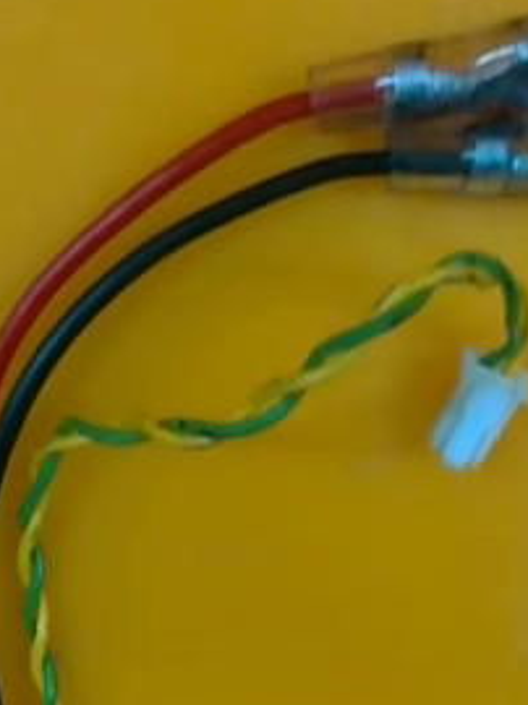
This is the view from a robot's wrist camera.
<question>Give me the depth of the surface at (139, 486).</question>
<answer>8.6 centimeters.</answer>
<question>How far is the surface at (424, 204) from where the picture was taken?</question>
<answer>8.2 centimeters.</answer>
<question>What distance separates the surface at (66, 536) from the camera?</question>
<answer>8.7 centimeters.</answer>
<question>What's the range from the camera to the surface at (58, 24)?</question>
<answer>7.8 centimeters.</answer>
